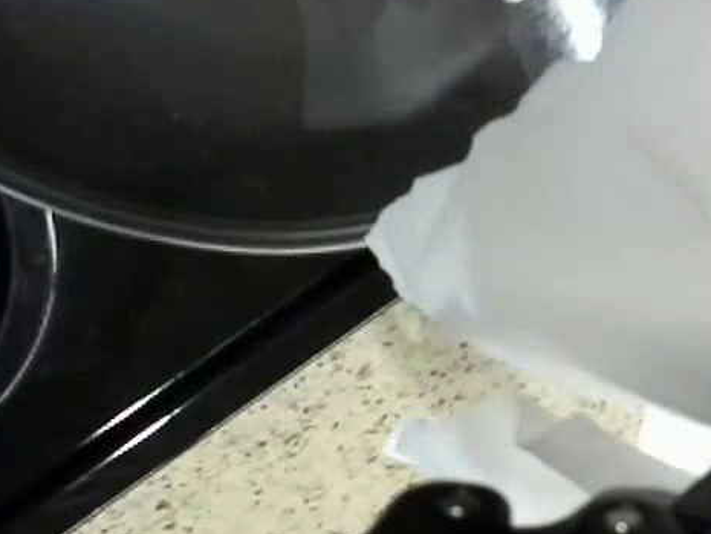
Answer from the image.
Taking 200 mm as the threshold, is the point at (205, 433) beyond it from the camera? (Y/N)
Y
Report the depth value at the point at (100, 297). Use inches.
The depth is 15.9 in.
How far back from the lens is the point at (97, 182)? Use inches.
12.4 in, roughly.
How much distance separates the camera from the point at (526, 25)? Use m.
It's 0.358 m away.
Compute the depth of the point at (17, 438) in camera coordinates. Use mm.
Looks like 420 mm.
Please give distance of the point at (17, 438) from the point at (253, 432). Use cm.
I'd say 10.4 cm.
